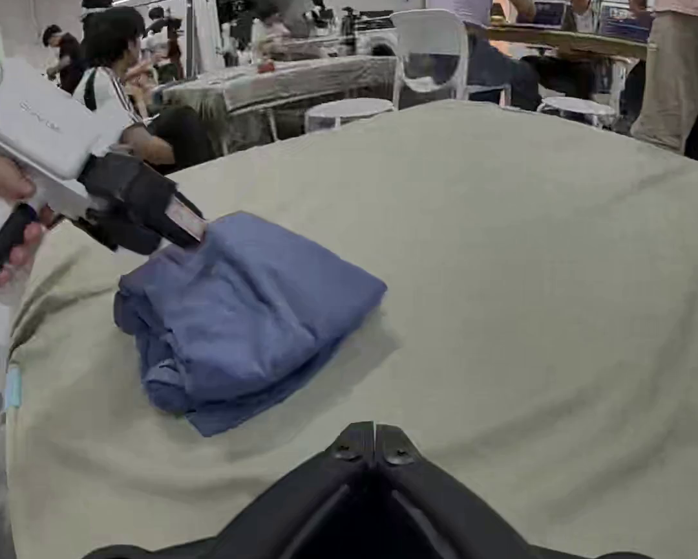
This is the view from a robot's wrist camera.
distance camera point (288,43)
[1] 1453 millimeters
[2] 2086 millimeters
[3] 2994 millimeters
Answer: [3] 2994 millimeters
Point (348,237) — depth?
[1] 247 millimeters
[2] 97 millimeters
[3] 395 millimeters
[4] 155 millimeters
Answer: [3] 395 millimeters
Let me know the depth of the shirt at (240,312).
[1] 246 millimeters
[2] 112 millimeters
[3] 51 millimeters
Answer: [1] 246 millimeters
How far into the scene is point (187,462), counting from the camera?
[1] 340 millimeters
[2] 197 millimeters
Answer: [2] 197 millimeters
